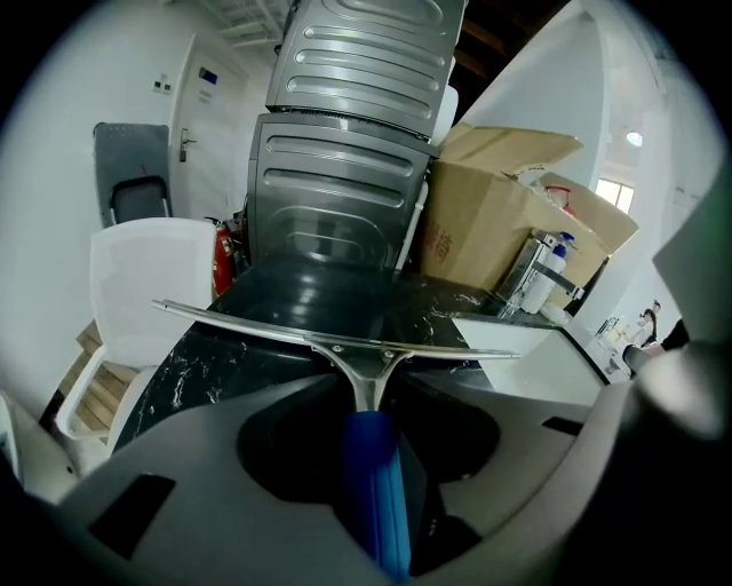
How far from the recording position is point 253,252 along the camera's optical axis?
0.55 m

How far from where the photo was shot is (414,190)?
479 mm

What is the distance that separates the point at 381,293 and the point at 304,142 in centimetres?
49.0

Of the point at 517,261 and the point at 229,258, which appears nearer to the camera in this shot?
the point at 517,261

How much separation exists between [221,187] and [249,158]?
228.8 cm

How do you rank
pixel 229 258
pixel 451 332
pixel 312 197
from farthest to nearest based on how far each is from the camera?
pixel 229 258 → pixel 312 197 → pixel 451 332

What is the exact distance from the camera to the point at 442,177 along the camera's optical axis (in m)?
0.47

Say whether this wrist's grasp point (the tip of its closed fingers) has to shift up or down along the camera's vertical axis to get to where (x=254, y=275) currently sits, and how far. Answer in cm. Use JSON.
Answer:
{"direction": "up", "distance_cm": 7.3}

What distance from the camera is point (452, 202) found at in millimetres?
437

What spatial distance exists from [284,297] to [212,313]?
7.4cm

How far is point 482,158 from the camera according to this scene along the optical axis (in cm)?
34.2

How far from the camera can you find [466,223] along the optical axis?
1.288ft

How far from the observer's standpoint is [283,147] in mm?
379

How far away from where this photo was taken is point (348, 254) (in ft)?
1.93

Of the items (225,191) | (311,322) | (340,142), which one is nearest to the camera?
(311,322)

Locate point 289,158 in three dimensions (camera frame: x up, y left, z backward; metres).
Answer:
(0.384, 0.220, -0.401)

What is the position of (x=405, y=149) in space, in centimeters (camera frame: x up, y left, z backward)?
(41.1, -11.3, -40.9)

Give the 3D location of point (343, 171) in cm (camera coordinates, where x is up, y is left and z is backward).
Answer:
(34.8, 6.5, -43.7)

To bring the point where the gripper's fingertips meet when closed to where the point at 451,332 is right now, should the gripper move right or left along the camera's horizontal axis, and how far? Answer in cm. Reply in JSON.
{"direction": "right", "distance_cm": 8.9}

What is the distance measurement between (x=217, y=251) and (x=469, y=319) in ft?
3.38

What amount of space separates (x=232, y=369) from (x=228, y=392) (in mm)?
24

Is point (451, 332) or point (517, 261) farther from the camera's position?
point (517, 261)

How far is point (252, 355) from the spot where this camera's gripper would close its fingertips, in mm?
107

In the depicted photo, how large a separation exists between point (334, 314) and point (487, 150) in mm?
592

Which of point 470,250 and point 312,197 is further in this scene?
point 312,197

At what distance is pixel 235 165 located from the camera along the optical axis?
5.730 ft

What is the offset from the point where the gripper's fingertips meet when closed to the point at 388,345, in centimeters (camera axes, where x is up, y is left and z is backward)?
(0.7, -1.1, -3.5)
